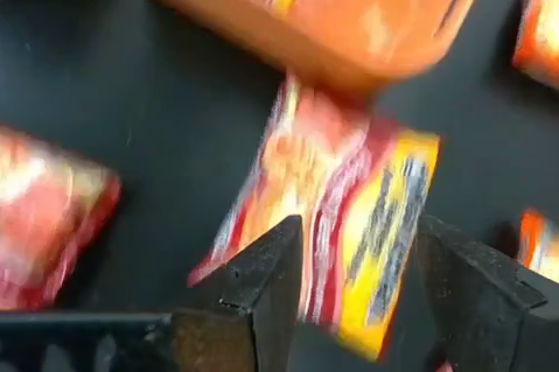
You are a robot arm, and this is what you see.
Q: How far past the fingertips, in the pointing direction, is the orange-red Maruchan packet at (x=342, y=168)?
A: 9.2 cm
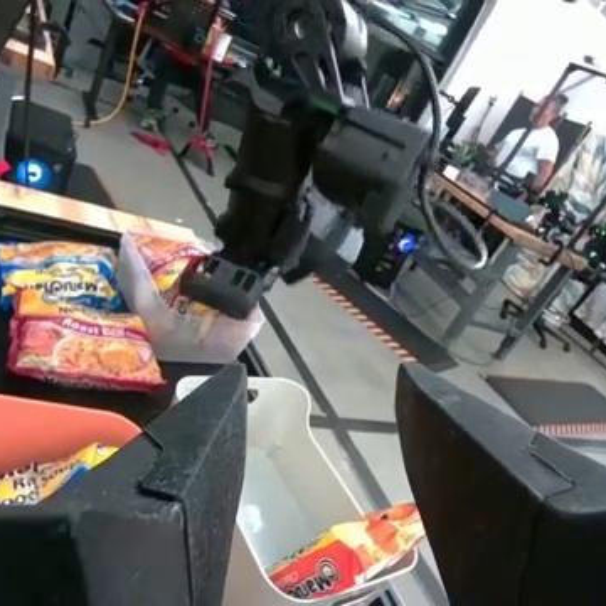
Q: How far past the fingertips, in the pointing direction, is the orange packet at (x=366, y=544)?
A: 14.6 cm
